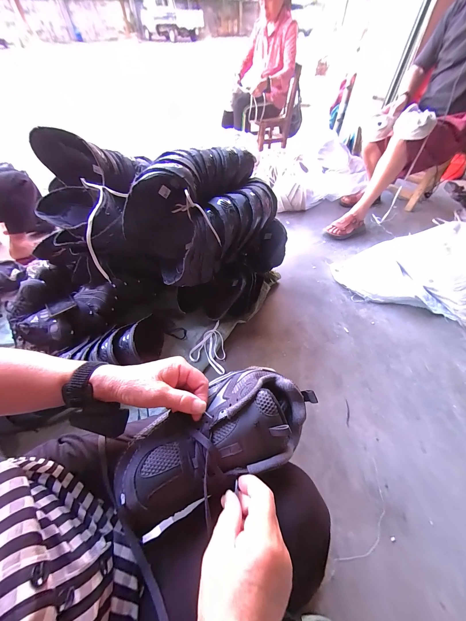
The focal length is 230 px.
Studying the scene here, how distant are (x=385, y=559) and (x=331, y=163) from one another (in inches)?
74.78

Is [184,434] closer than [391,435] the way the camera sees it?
Yes

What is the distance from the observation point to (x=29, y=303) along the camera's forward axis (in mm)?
825

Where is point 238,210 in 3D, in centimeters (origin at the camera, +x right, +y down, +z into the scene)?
(1.8, -30.1, 69.0)

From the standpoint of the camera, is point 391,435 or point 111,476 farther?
point 391,435

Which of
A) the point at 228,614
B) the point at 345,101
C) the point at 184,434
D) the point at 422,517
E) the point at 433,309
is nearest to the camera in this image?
the point at 228,614

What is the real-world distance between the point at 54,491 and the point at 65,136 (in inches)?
31.71

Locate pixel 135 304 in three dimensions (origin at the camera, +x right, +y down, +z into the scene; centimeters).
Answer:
(-38.0, -2.5, 89.5)

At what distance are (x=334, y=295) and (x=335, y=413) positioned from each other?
0.522 meters

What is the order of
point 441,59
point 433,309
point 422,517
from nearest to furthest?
point 422,517 → point 433,309 → point 441,59

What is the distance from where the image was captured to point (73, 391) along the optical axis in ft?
0.873

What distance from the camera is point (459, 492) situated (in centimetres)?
61.5

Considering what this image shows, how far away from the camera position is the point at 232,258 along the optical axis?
0.753 metres

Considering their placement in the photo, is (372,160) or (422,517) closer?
(422,517)

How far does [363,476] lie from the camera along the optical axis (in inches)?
24.86

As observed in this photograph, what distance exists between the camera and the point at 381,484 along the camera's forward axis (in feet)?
2.048

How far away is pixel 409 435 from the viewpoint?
0.694 m

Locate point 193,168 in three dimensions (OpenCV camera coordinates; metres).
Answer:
(-0.111, -0.394, 0.641)

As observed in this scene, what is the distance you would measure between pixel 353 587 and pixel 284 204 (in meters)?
1.580

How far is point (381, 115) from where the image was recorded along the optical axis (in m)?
1.125

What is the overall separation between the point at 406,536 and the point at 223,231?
91.0cm

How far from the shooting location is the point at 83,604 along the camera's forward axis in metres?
0.192
